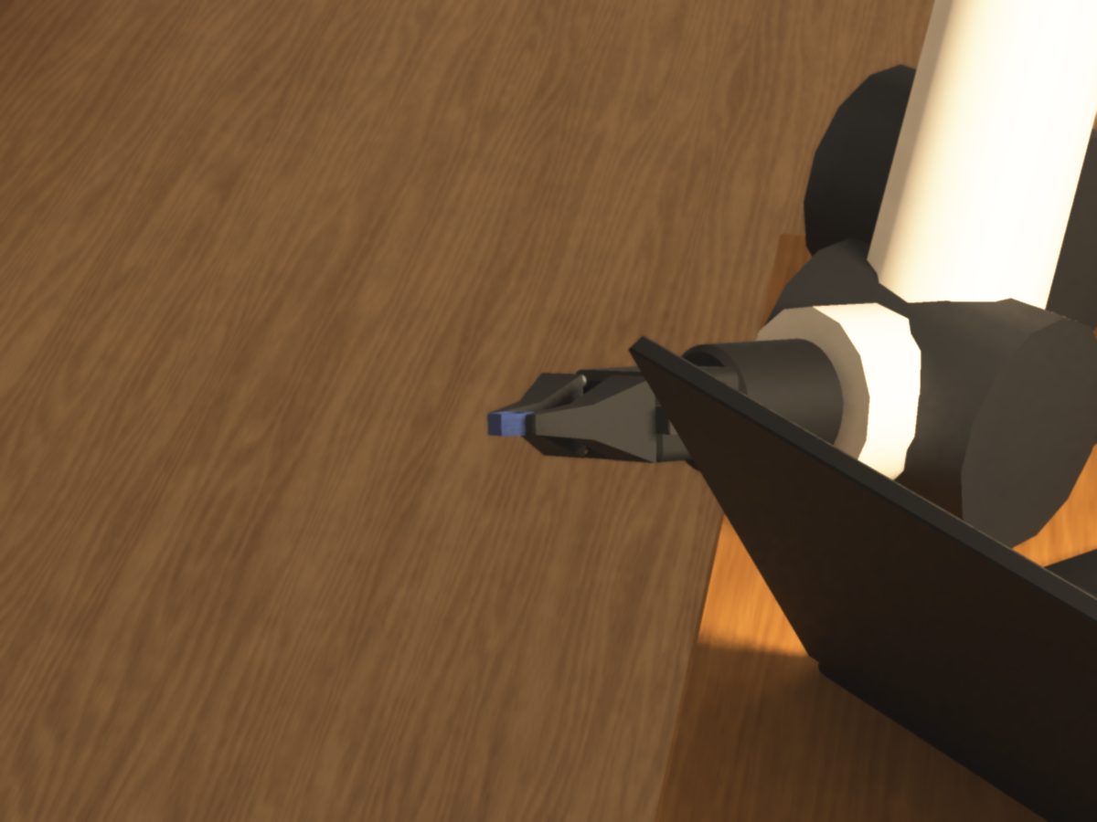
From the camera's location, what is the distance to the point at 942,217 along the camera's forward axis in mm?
1497

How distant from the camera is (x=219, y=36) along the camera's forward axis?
4.37 m

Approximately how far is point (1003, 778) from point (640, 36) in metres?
3.16

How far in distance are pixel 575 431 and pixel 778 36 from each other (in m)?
3.13

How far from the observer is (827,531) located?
1275mm

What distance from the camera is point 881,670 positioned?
4.456 ft

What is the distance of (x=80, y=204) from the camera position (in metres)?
3.87

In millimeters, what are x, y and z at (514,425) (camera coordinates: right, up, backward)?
(-13, -5, -1385)

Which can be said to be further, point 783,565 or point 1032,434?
point 1032,434

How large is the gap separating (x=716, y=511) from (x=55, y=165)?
1.04 m

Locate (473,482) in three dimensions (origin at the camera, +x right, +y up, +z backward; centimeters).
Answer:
(-6.9, -6.6, -331.7)

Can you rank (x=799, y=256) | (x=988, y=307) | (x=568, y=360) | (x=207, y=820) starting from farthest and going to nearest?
1. (x=568, y=360)
2. (x=207, y=820)
3. (x=799, y=256)
4. (x=988, y=307)

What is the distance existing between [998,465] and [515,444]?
1.92 m

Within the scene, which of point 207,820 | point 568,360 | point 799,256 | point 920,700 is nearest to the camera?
point 920,700

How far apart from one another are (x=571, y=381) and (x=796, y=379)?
0.314ft

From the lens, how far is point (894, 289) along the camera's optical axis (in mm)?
1503

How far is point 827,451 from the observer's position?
4.011 feet

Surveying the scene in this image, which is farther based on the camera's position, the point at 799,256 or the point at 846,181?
the point at 799,256

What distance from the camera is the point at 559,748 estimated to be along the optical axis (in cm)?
289.7

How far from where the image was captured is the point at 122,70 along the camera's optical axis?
13.912ft

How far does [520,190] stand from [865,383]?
8.287 ft

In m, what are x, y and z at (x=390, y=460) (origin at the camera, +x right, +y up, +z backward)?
(-0.147, -0.047, -3.349)
